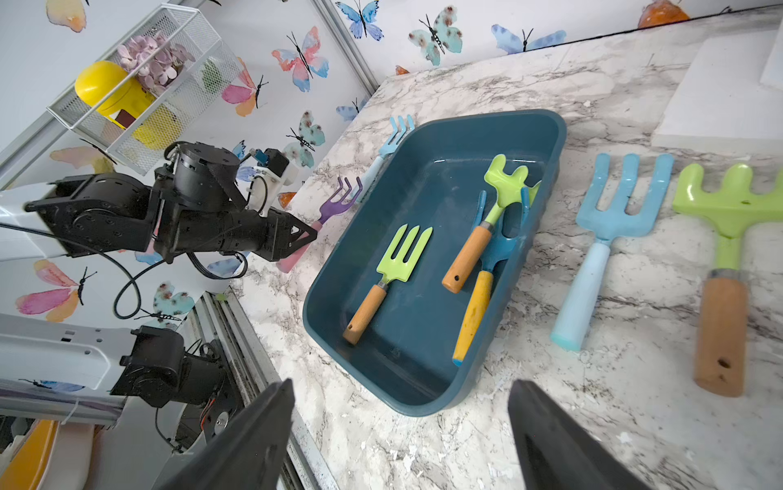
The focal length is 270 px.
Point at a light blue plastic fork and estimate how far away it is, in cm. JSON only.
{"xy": [610, 223], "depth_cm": 28.4}
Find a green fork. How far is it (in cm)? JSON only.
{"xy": [395, 269], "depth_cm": 39.9}
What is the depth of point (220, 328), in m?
0.59
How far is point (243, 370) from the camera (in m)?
0.49
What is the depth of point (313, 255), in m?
0.55
